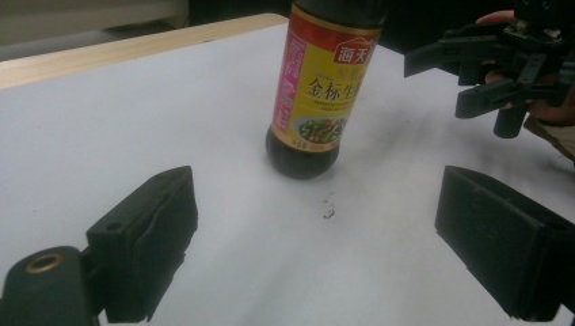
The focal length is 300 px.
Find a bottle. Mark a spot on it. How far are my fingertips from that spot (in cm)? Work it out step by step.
Where the fingertips would meet: at (312, 182), depth ≈ 11.4 cm
Bottle: at (334, 29), depth ≈ 17.1 cm
Ahead = object depth − fingertip depth = 17.1 − 11.4 = 5.7 cm
Right of the fingertips ≈ 1.8 cm
Down from the fingertips ≈ -8.5 cm
Distance = √(ahead² + right² + down²) = √(5.7² + 1.8² + (-8.5)²) = 10.4 cm
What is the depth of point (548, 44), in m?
0.23
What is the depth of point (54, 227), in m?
0.19
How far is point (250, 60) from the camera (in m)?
0.41
